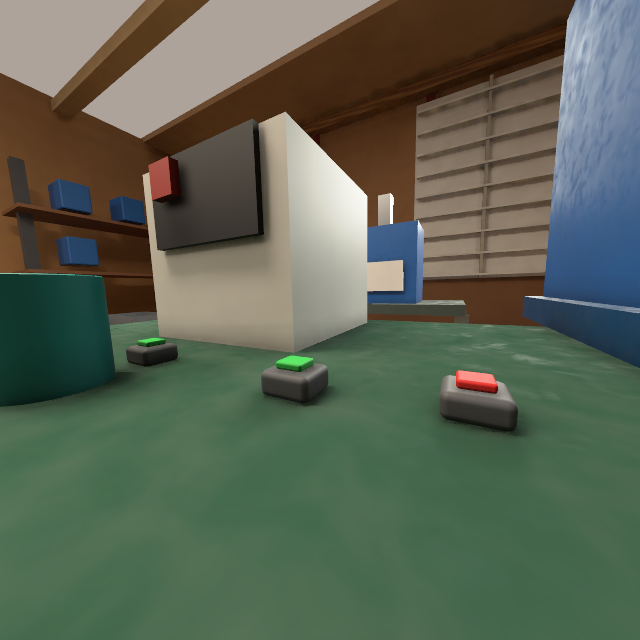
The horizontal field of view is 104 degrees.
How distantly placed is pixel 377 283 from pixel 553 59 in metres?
3.14

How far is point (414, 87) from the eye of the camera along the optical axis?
2.98 m

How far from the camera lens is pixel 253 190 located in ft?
0.99

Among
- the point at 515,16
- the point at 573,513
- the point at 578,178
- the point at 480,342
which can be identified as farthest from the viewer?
the point at 515,16

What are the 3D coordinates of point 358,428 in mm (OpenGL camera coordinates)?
(22, -62, -141)

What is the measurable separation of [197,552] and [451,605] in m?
0.07

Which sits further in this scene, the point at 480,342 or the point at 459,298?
the point at 459,298

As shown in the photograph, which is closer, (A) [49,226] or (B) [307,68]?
(B) [307,68]

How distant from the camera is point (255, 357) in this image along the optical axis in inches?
11.70

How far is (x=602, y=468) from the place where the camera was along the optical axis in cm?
10.7

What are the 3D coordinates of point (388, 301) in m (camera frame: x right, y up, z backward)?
(0.430, 0.116, -1.555)

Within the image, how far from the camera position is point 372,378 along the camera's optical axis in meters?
0.22

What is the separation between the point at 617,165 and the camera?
0.33 m

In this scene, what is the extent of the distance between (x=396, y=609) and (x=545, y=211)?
3639 millimetres

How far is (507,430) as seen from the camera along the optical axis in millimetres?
132

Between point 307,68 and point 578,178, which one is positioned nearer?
point 578,178

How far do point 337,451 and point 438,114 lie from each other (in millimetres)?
4000

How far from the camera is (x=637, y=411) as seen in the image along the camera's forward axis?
6.02 inches

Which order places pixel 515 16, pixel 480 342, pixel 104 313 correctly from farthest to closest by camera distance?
pixel 515 16 > pixel 480 342 > pixel 104 313

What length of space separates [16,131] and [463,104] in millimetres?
5246

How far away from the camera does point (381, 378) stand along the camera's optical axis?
0.22 meters

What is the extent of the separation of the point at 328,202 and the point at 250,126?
13.9cm

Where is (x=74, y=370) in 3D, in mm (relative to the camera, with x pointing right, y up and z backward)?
(-198, -41, -199)
